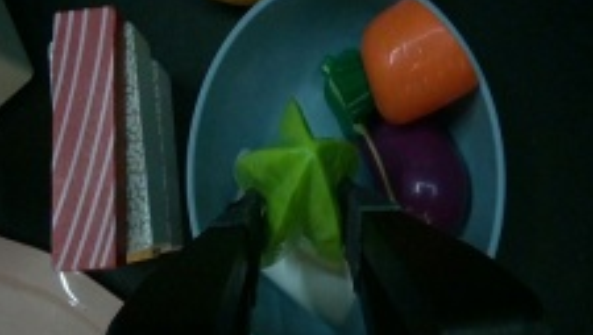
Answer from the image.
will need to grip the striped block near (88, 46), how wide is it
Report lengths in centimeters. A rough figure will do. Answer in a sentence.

The real-world width of the striped block near (88, 46) is close to 3 centimeters.

